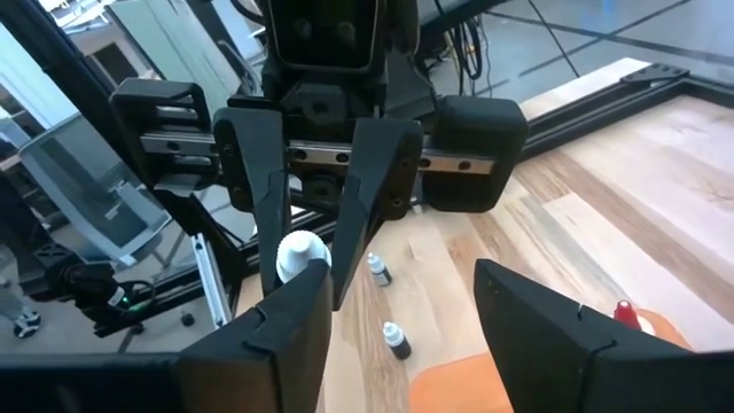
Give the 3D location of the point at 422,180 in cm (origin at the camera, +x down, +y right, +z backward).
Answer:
(-1.5, 2.9, -20.2)

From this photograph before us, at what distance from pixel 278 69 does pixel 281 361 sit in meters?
0.145

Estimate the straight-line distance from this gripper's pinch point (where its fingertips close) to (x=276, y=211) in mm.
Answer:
58

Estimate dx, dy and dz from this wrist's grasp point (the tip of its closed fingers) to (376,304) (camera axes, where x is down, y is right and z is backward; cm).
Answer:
(9.7, -0.1, -34.5)

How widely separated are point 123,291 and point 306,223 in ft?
1.118

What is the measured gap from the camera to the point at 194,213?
535mm

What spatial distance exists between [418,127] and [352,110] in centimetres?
3.8

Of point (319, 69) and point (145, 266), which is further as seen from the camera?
point (145, 266)

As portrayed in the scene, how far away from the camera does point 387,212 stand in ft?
0.589

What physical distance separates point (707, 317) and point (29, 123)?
4.774m

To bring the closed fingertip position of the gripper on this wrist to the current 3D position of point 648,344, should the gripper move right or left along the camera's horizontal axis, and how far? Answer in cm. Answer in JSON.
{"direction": "right", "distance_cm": 3.5}

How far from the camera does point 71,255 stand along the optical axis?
58.6 cm

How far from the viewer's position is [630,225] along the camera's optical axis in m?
0.397

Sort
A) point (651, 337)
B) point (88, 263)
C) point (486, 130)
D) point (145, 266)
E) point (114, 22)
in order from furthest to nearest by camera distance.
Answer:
1. point (114, 22)
2. point (145, 266)
3. point (88, 263)
4. point (486, 130)
5. point (651, 337)

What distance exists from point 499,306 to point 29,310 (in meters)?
3.761

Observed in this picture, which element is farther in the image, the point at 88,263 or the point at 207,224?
the point at 88,263

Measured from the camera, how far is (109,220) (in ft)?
5.790

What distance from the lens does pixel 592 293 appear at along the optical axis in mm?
356

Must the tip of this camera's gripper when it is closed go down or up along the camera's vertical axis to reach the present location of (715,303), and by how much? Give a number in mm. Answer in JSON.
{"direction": "down", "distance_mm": 59}

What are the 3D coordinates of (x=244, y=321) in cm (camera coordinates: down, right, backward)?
(2.1, -2.3, -6.9)

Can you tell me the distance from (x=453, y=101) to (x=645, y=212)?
0.351m

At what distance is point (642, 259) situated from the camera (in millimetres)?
361

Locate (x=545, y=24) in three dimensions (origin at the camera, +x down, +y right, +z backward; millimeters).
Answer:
(-1662, 1588, -3332)

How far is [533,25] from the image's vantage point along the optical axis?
3418mm

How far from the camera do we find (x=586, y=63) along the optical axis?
8.368 ft

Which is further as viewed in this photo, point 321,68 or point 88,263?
point 88,263

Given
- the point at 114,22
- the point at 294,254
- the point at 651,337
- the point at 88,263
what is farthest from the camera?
the point at 114,22
